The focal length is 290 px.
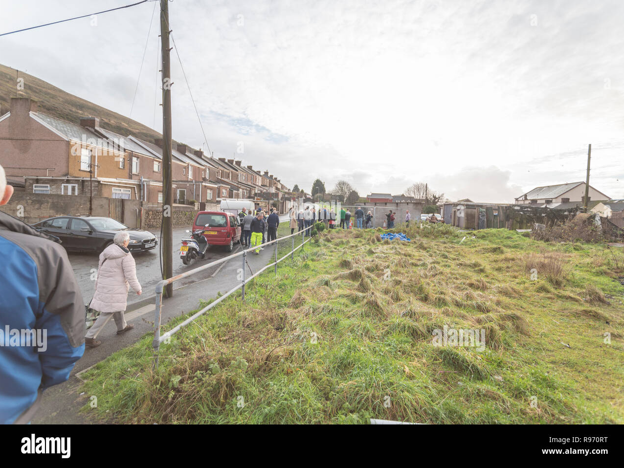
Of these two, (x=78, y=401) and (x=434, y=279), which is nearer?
(x=78, y=401)

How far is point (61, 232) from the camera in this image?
452 inches

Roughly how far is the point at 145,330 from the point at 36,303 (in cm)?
403

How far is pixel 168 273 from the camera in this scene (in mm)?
6717

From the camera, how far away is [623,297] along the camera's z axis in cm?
663

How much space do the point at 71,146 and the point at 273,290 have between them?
30685 mm

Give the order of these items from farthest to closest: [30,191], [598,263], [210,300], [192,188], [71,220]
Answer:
[192,188], [30,191], [71,220], [598,263], [210,300]

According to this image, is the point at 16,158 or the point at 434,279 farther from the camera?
the point at 16,158

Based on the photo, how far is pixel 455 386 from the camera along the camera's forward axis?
323 cm

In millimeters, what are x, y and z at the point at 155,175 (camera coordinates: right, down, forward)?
(-20167, -7565, 37280)

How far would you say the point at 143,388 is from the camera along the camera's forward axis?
2896 mm

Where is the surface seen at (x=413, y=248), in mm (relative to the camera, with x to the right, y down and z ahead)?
(4714, 683, 13216)

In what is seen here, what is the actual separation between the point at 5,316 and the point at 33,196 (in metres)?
24.5

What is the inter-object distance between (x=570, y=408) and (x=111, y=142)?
128 ft

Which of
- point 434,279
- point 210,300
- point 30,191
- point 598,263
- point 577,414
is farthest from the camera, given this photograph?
point 30,191

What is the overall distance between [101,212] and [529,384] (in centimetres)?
2378

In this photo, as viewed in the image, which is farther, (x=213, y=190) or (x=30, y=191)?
(x=213, y=190)

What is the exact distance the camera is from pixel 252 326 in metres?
4.43

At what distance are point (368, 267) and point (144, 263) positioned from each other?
26.4 feet

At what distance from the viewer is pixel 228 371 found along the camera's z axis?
3.02 metres

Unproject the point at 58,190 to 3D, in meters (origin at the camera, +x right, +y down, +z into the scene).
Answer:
(-21.56, -3.69, 24.62)

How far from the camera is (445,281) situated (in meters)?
7.48
